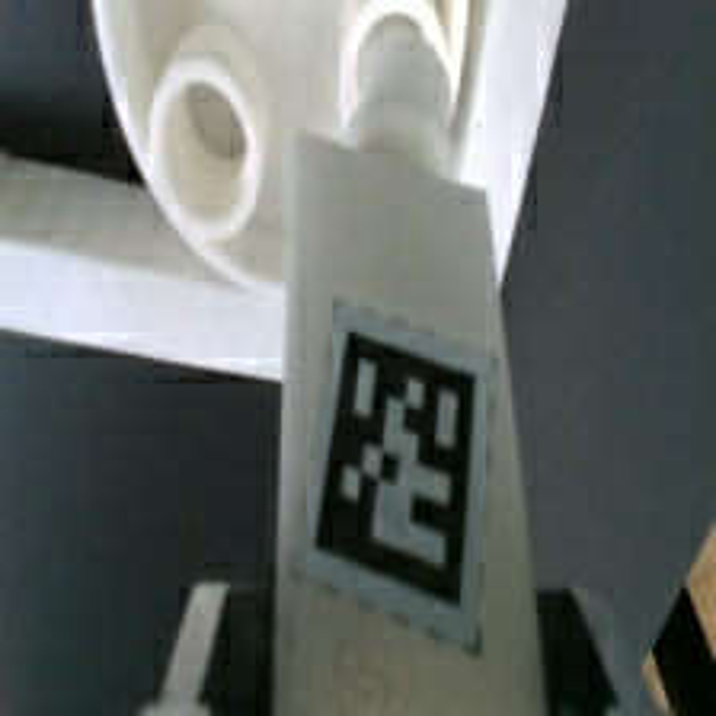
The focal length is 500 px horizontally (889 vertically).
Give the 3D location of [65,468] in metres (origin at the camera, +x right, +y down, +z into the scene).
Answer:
(-0.136, 0.030, 0.231)

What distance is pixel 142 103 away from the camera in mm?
147

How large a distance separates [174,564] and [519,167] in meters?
0.198

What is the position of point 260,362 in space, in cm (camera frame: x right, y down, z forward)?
(-3.6, 0.2, 17.8)

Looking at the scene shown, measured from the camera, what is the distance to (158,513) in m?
0.243

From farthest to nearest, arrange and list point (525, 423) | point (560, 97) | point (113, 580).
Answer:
point (113, 580)
point (525, 423)
point (560, 97)

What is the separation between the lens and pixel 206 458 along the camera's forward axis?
233mm

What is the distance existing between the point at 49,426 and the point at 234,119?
0.407 ft

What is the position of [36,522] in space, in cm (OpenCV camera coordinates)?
(-15.6, 4.6, 24.2)

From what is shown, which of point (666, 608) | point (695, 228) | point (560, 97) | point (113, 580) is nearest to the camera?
point (560, 97)

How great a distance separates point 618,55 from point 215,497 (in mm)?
198

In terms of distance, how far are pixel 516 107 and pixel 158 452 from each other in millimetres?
173

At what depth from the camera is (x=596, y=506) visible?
0.256 m

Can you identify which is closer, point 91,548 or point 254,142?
point 254,142

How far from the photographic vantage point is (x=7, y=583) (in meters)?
0.256

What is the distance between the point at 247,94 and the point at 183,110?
0.096ft

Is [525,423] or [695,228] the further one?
[525,423]

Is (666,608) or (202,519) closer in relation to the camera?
(202,519)

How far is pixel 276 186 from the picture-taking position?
17.7cm

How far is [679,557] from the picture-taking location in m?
0.274

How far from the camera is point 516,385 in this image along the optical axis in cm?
22.7

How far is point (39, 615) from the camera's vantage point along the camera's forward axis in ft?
0.869

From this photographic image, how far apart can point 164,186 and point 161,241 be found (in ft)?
0.077
